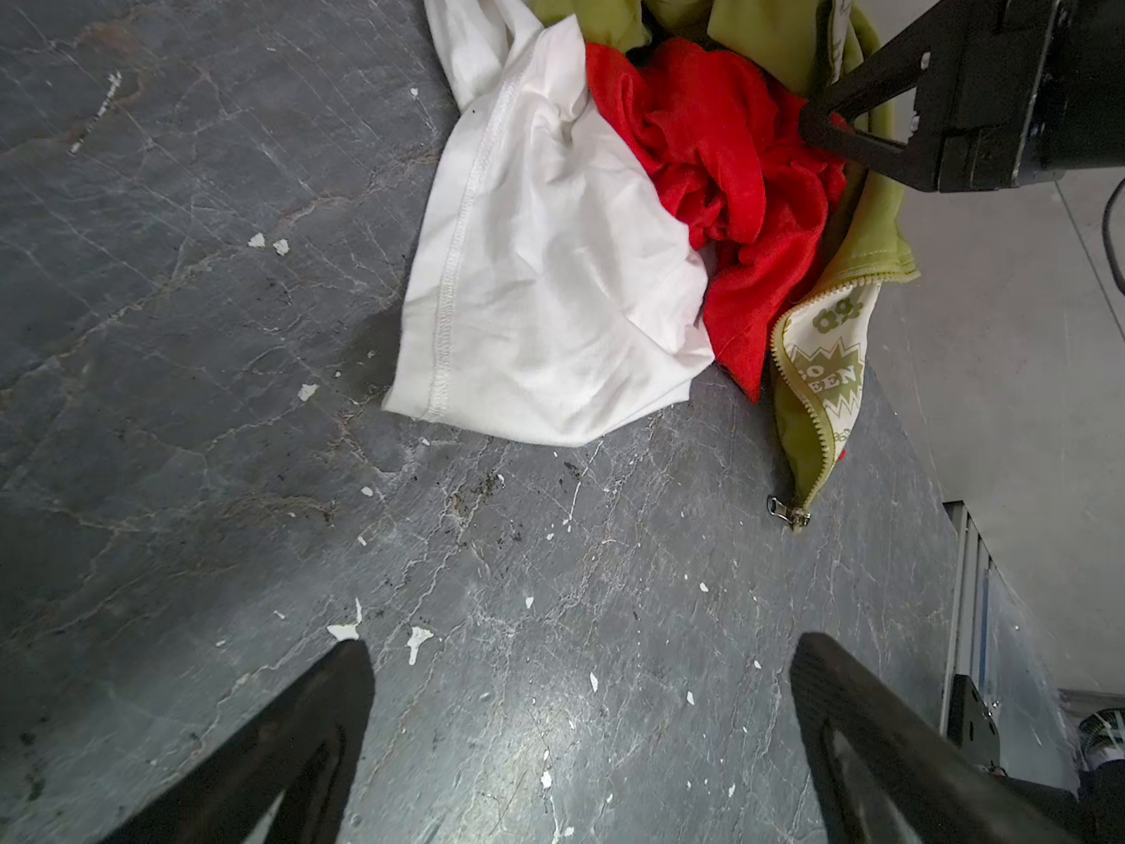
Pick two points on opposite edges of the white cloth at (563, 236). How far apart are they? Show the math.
True size ≈ 19.8 cm
Opposite edges: (541, 443), (584, 42)
Apparent size = √((584 − 541)² + (443 − 42)²) = 403 px
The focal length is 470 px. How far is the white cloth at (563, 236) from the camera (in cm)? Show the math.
Depth = focal length × true size / apparent size = 470 × 19.8 / 403 = 23.1 cm
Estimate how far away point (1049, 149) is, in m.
0.17
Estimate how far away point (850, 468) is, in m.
0.41
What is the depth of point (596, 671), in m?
0.20
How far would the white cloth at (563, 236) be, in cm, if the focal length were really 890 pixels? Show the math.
Depth = focal length × true size / apparent size = 890 × 19.8 / 403 = 43.7 cm
